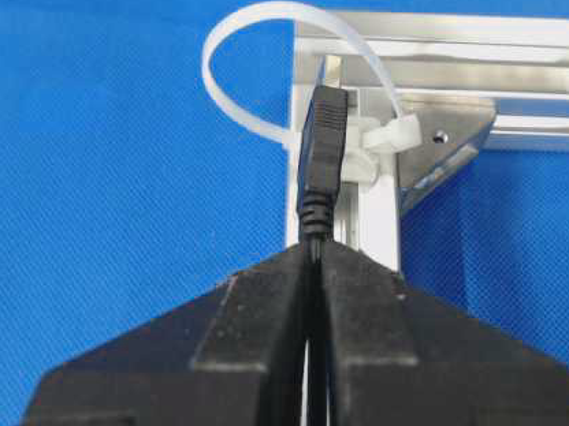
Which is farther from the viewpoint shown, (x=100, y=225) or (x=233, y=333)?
(x=100, y=225)

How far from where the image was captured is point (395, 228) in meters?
0.226

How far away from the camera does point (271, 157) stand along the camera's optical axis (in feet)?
0.891

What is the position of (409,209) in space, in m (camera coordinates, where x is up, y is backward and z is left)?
(0.001, -0.253, -0.036)

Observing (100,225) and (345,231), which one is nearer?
(345,231)

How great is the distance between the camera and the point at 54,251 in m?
0.256

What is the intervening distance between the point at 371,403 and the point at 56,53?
0.232 meters

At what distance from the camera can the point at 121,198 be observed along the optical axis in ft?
0.867

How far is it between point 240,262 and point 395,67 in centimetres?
7.1

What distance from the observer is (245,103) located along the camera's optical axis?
28.2cm

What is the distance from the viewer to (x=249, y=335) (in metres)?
0.105

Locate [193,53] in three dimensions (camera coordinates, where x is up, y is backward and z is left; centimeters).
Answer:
(5.2, -29.1, 3.0)

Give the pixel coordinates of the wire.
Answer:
(323, 148)

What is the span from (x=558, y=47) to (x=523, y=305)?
0.075 m

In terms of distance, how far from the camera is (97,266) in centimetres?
25.3

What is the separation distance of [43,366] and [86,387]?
0.522 ft

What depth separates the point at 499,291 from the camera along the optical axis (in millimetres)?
249

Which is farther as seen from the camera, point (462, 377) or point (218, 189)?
point (218, 189)
